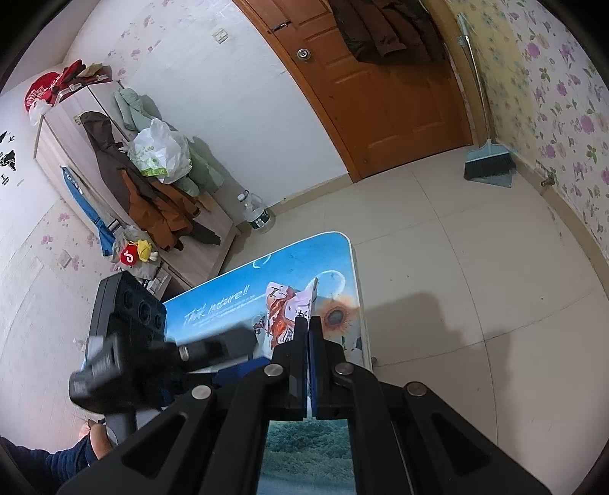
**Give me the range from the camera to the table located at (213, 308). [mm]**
about 347 mm

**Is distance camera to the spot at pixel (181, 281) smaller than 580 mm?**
nope

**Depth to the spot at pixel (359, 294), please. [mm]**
about 228 mm

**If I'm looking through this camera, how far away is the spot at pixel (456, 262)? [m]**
about 0.759 m

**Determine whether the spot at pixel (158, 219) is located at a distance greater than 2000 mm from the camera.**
nope

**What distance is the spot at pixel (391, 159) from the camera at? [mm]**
about 1343 mm

